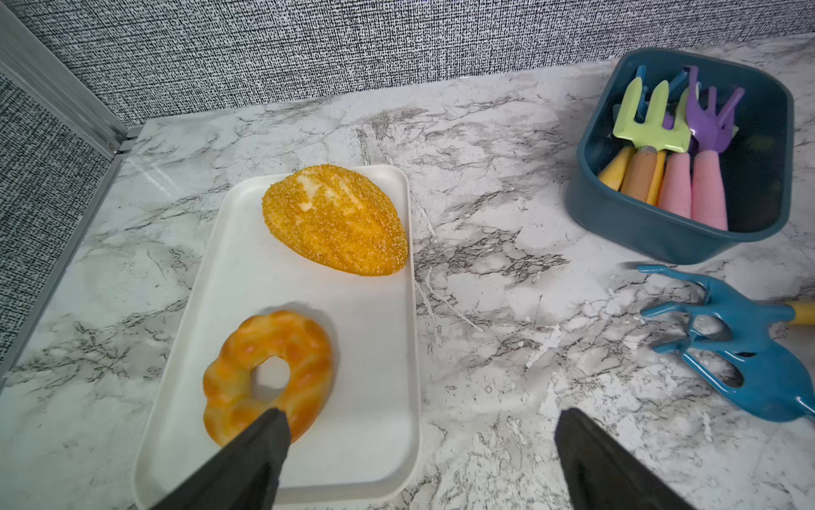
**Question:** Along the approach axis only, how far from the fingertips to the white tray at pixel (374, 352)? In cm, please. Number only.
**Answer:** 12.6

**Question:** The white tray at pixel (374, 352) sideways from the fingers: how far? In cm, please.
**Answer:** left: 3.7

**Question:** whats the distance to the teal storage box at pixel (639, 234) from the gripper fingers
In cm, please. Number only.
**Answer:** 26.7

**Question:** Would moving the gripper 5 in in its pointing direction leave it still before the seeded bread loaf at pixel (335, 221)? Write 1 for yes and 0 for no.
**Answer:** 1

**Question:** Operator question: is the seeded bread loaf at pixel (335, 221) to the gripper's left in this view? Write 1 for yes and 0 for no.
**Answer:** 1

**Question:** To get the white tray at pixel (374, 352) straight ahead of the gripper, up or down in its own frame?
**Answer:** down

